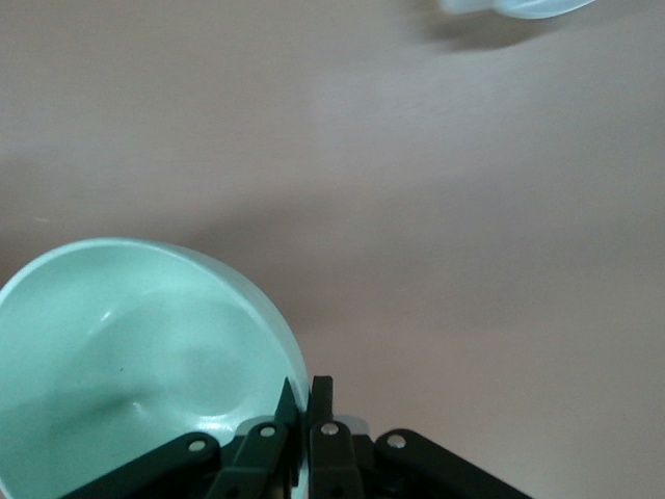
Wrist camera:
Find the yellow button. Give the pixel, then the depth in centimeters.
I can't find the yellow button in this picture.
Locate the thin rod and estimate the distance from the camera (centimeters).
I can't tell, because I don't see any thin rod.
Point to the green bowl, then give the depth in centimeters.
(x=136, y=355), 20cm
